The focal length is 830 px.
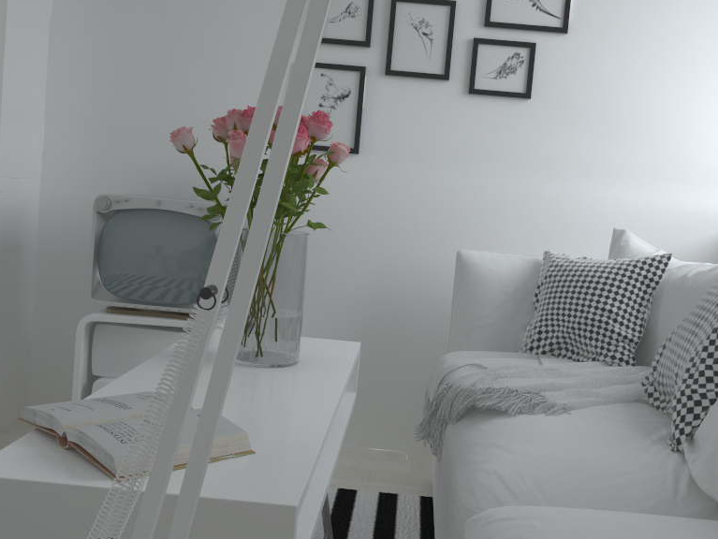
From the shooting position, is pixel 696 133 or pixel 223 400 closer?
pixel 223 400

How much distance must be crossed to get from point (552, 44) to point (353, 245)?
39.2 inches

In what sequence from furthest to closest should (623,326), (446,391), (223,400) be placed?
(623,326) → (446,391) → (223,400)

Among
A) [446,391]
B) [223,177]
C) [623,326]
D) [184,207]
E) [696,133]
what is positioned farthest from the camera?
[696,133]

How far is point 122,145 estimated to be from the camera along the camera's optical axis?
3.00 m

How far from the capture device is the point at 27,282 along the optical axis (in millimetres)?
3009

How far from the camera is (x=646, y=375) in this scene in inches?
84.2

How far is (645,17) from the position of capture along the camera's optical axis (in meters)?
2.82

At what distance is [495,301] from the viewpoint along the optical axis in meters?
2.64

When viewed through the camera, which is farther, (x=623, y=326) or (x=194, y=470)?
(x=623, y=326)

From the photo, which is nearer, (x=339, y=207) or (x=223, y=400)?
(x=223, y=400)

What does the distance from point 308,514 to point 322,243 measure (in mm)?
1621

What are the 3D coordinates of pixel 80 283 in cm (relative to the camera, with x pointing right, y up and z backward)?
(-100, -5, -305)

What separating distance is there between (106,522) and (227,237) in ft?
0.50

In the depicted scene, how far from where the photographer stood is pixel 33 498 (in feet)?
3.73

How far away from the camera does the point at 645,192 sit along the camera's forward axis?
2877 mm

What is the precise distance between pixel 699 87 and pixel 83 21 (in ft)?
7.15

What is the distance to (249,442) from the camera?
4.47 ft

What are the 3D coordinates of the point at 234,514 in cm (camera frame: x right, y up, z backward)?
(-16, -32, -112)

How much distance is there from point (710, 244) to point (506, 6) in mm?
1103

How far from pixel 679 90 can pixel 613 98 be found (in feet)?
0.75

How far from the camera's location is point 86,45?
2.97 metres

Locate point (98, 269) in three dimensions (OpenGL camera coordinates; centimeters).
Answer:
(-82, 0, -266)
